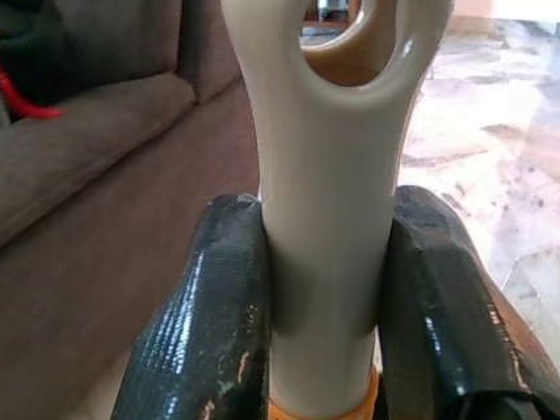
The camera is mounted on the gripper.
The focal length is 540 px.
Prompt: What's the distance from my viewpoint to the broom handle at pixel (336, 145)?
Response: 0.068 m, roughly.

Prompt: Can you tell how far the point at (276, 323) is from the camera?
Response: It's about 0.087 m away.

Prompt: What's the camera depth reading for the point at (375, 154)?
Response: It's 0.072 m away.

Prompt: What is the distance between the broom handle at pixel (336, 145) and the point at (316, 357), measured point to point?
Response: approx 0.040 m

